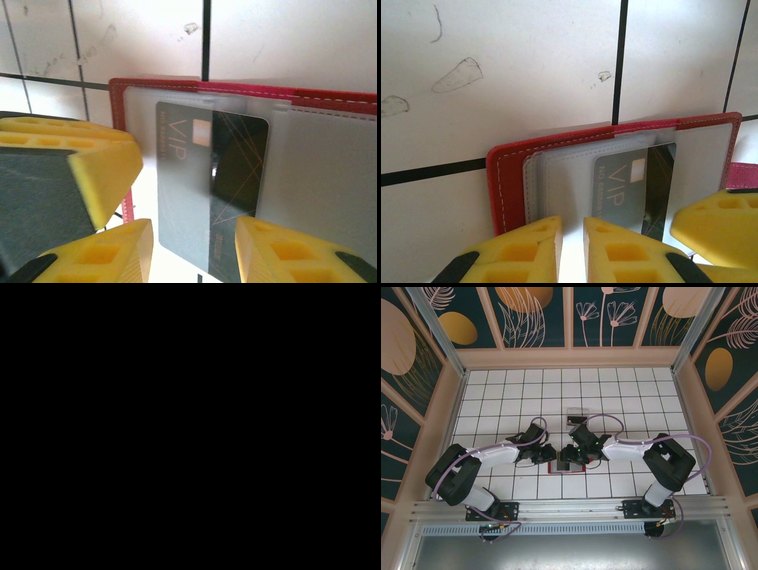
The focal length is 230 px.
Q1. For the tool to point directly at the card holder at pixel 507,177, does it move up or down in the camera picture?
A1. Move up in the image.

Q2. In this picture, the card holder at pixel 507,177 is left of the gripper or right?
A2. That's left.

